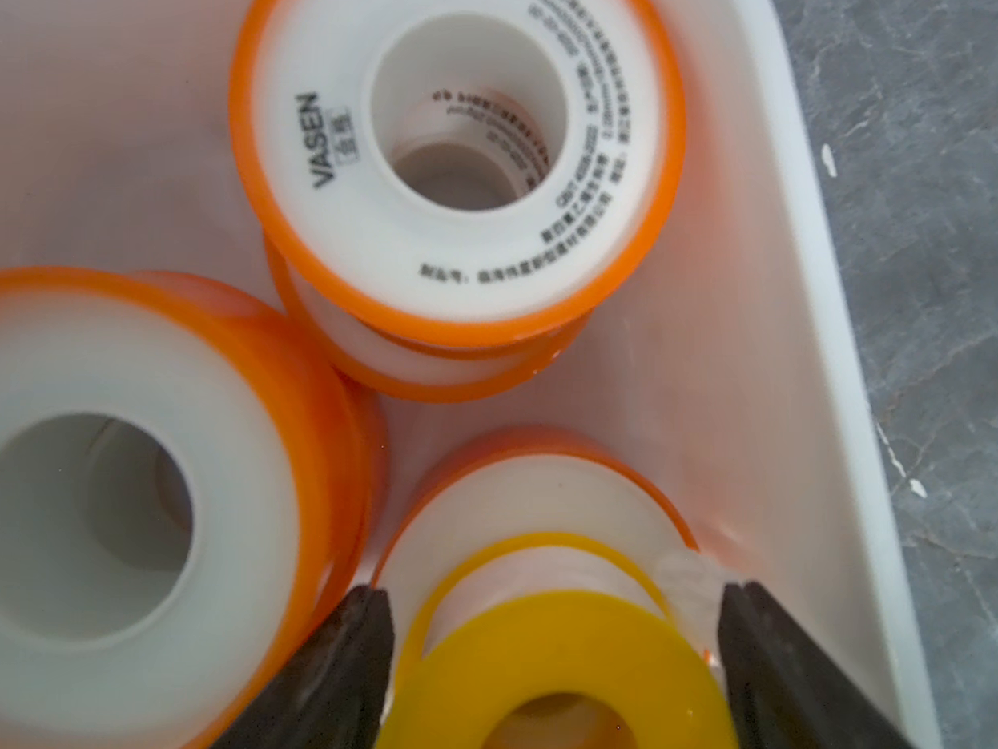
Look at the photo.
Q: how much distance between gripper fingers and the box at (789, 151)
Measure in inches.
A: 3.2
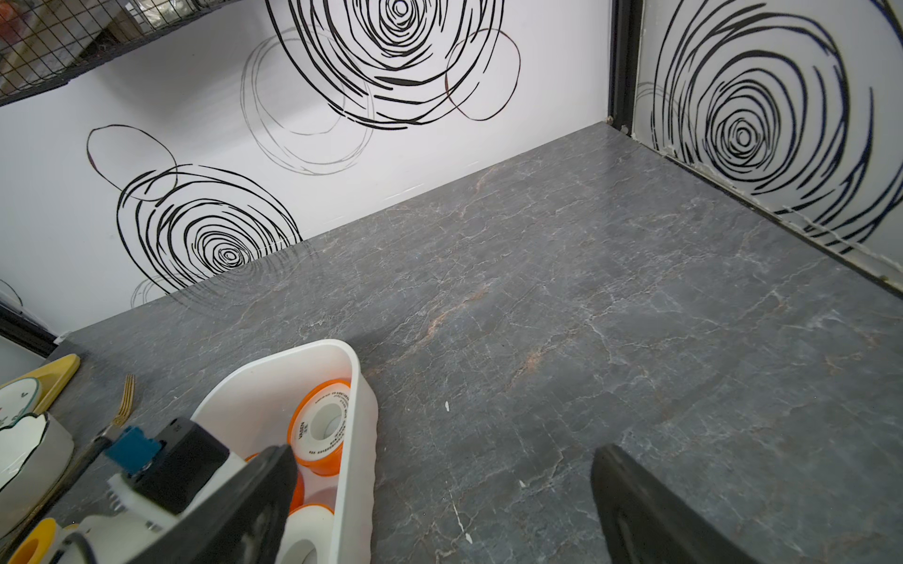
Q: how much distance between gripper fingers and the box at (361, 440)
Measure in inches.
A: 6.3
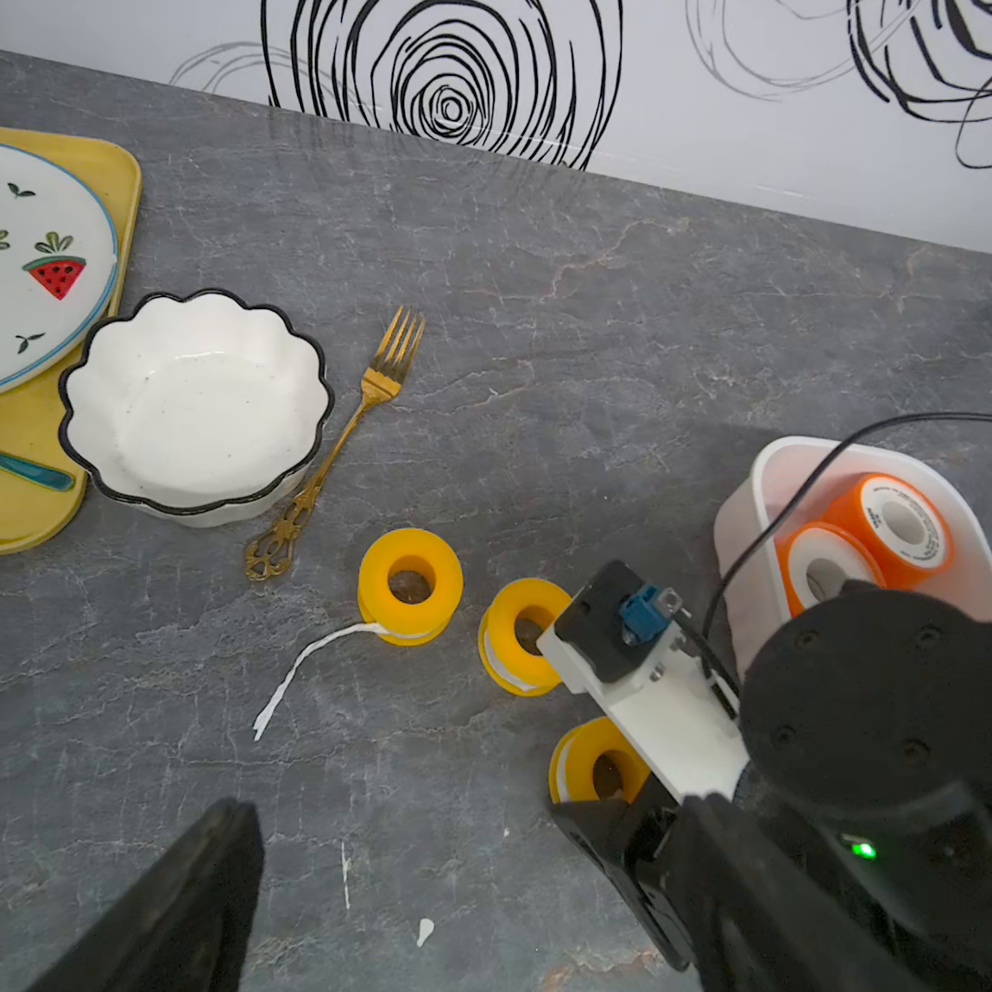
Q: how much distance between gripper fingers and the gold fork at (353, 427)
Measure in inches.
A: 12.3
